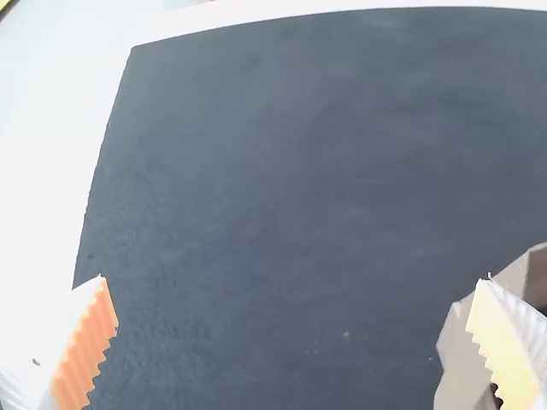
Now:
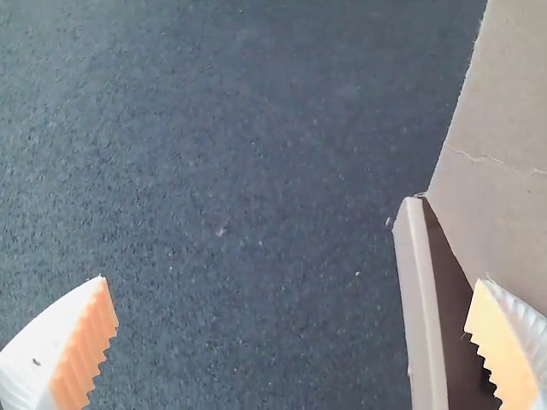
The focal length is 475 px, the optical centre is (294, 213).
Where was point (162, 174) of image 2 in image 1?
[303, 298]
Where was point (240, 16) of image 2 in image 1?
[350, 201]
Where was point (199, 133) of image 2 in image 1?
[328, 275]
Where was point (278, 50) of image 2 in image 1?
[377, 226]
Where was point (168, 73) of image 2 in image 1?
[303, 234]
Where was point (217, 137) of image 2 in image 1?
[340, 278]
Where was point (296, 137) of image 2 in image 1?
[390, 281]
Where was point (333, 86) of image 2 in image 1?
[412, 250]
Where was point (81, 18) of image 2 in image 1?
[227, 181]
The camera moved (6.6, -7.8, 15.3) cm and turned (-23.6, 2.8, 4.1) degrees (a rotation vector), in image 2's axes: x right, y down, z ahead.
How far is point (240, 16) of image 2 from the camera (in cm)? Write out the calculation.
Match in image 1: (350, 201)
Lens distortion: too large to triangulate
Estimated depth ≈ 30.7 cm
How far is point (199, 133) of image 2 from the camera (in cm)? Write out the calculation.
Match in image 1: (328, 275)
Lens distortion: small
Corrected for the turn = (328, 275) rotated by (23.6, -2.8, -4.1) degrees = (302, 74)
Disparity in x = 302 - 199 = 103 px
Pixels from centre = 302 - 294 = 8 px
Depth = (focal length * move right - pixels from centre * move ahead) / disparity = (475 * 6.6 - 8 * 15.3) / 103 = (3135 - 122.4) / 103 = 3012.6 / 103 = 29.2 cm
